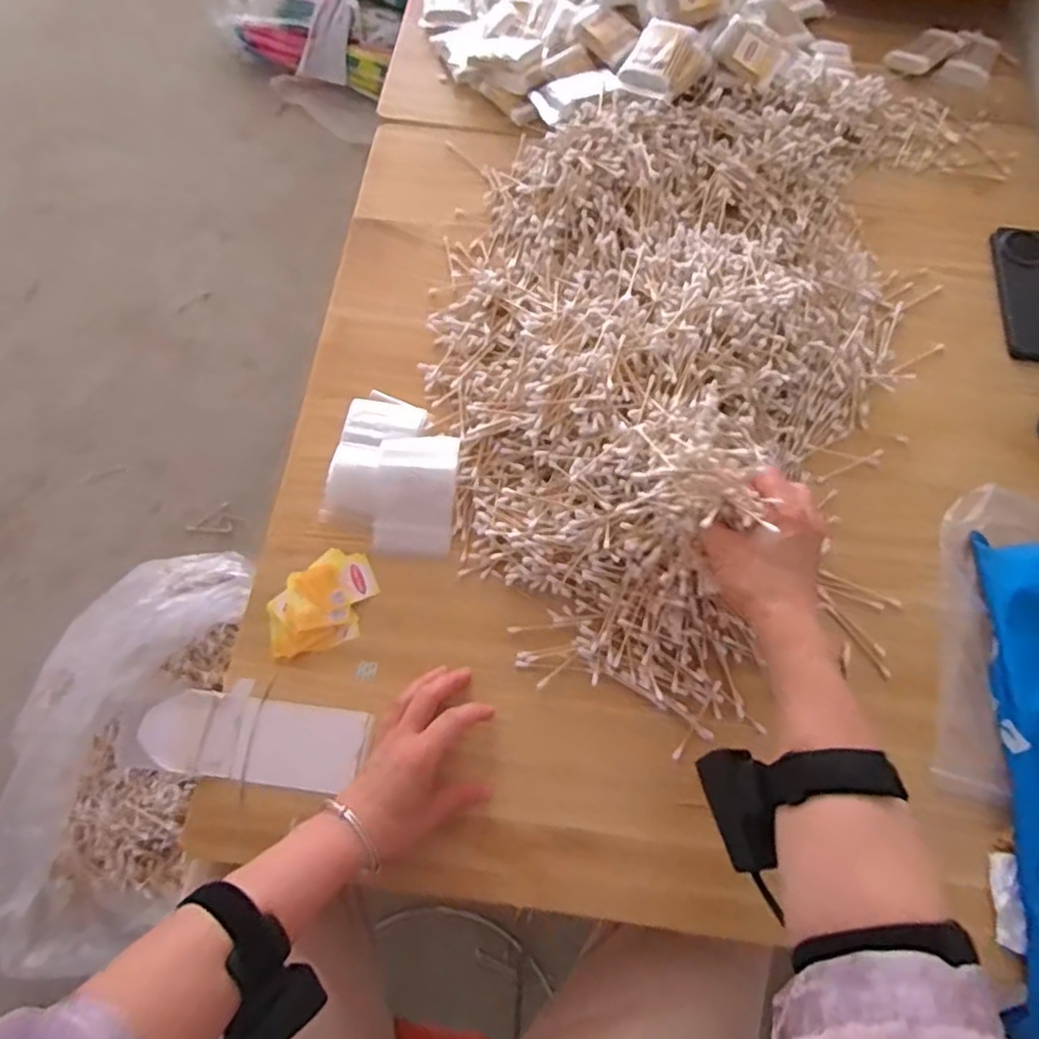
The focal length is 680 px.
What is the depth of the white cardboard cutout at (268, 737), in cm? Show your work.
Edges: (142, 717), (365, 749)
True span ≈ 17.3 cm
Span in pixels = √((365 − 142)² + (749 − 717)²) = 225 px
Distance = focal length × true span ÷ span in pixels = 680 × 17.3 ÷ 225 = 52.3 cm
